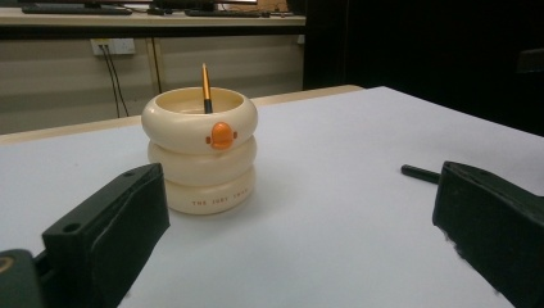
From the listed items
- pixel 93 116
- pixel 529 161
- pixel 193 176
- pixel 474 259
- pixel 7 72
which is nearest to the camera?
pixel 474 259

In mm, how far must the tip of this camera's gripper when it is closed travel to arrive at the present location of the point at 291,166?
236

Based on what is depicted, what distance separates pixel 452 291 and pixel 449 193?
0.563 ft

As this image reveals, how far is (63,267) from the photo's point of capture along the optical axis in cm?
5.4

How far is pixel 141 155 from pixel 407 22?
1253mm

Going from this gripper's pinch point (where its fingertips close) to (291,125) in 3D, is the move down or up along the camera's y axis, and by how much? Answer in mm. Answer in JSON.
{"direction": "up", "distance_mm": 55}

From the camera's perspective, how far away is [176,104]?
279 millimetres

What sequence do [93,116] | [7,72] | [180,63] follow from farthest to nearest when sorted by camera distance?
1. [180,63]
2. [93,116]
3. [7,72]

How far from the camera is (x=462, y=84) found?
1029 mm

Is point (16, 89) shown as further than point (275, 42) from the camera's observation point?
No

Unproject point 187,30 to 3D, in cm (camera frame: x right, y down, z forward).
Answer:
(-32.5, -47.8, 106.7)

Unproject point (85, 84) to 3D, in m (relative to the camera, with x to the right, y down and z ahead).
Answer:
(-0.847, -0.317, 1.250)

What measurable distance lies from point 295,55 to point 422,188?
5.704 feet

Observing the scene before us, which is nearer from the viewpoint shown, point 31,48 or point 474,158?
point 474,158

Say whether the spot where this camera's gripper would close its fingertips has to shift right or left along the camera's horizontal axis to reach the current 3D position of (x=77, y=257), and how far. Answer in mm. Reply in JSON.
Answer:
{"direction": "left", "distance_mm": 48}

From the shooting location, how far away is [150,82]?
4.664ft

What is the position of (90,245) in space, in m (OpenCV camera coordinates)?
(-0.036, 0.018, 0.054)

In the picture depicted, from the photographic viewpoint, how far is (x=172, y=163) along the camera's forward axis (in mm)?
233

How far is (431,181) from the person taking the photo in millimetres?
330

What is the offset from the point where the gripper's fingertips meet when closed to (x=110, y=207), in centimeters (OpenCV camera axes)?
(-4.5, 0.4, -5.3)

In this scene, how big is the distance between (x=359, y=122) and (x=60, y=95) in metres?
1.322

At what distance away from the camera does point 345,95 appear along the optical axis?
2.033ft

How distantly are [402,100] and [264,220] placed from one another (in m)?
0.485

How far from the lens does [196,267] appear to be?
21.3 cm

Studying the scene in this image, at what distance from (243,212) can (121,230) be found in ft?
0.692

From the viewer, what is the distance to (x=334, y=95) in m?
0.616
